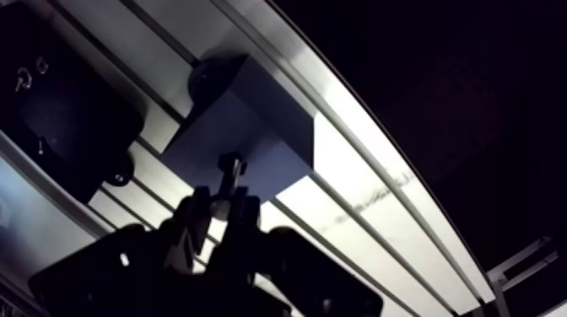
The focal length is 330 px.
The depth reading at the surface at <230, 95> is one hundred seventy-nine millimetres.
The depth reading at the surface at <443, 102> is one thousand one hundred thirty-three millimetres.
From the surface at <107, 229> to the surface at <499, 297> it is two thousand six hundred fifteen millimetres.
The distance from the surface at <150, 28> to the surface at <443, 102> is one thousand one hundred eighty-one millimetres.
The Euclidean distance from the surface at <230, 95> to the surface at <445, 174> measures one thousand three hundred eighty-eight millimetres.
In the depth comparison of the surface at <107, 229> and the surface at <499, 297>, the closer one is the surface at <107, 229>.
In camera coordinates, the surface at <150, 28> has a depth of two hundred twenty-five millimetres.
